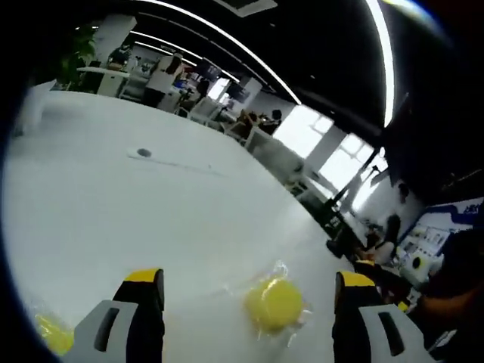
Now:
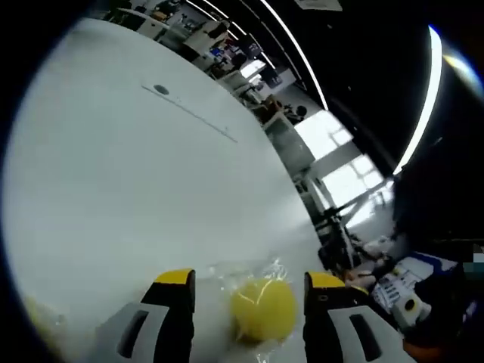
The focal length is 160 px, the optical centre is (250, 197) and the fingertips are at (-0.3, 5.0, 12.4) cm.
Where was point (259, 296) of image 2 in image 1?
[263, 294]
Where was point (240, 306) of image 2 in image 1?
[251, 305]
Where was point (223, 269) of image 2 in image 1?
[233, 282]
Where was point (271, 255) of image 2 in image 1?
[275, 260]
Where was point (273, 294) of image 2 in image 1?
[275, 290]
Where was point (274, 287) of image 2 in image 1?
[275, 284]
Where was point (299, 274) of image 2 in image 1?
[309, 269]
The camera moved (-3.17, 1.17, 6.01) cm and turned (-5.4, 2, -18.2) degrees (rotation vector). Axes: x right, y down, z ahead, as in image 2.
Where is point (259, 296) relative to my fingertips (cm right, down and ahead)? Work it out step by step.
In image 1: (263, 294)
Lens distortion: too large to triangulate
Depth ≈ 13.5 cm
Right of the camera ≈ 0.8 cm
Down from the camera ≈ 9.7 cm
Offset = (right, down, depth) - fingertips = (0.8, 9.7, 13.5) - (-0.3, 5.0, 12.4) = (1.1, 4.7, 1.1) cm
Is that point where the fingertips would close? no
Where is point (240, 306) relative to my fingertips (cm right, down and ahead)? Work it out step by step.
In image 1: (251, 305)
Lens distortion: too large to triangulate
Depth ≈ 12.9 cm
Right of the camera ≈ -0.9 cm
Down from the camera ≈ 10.6 cm
Offset = (right, down, depth) - fingertips = (-0.9, 10.6, 12.9) - (-0.3, 5.0, 12.4) = (-0.6, 5.6, 0.5) cm
Is that point where the fingertips would close? no
